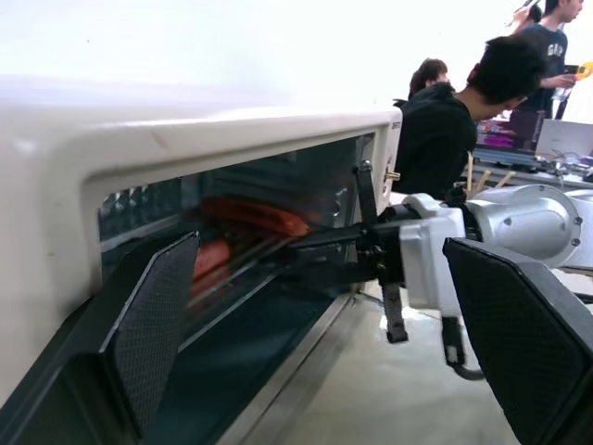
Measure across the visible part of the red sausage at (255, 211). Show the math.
True size ≈ 2.2 cm
Opposite edges: (253, 224), (258, 203)
Size in the image = √((258 - 253)² + (224 - 203)²) = 22 px
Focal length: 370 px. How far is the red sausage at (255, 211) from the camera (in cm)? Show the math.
Depth = focal length · true size / size in the image = 370 · 2.2 / 22 = 37.0 cm
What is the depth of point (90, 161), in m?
0.078
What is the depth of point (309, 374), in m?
0.277
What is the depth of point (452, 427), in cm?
25.0
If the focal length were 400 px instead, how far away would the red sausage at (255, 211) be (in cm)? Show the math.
Depth = focal length · true size / size in the image = 400 · 2.2 / 22 = 40.0 cm
